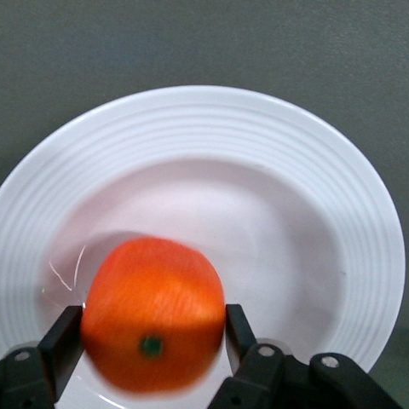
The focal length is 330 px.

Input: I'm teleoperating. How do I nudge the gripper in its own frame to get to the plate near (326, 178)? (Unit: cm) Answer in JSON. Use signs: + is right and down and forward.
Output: {"right_cm": 8.1, "down_cm": -7.7, "forward_cm": -0.3}
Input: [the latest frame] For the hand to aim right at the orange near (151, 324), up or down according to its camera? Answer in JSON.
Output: {"value": "up"}
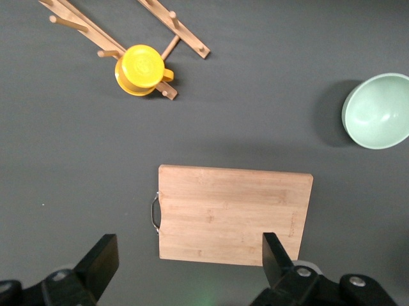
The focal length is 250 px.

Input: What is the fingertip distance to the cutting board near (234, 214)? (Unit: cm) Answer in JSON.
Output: {"value_cm": 40.5}
